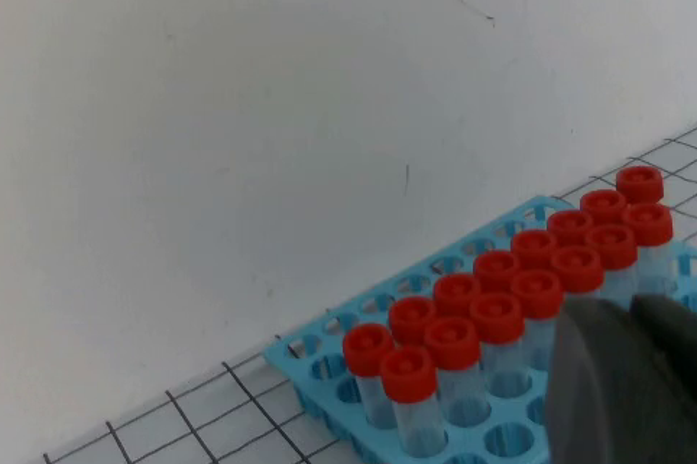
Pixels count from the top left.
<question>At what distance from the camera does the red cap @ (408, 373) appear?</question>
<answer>about 490 millimeters</answer>
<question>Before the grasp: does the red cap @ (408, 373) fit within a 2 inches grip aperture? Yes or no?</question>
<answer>yes</answer>
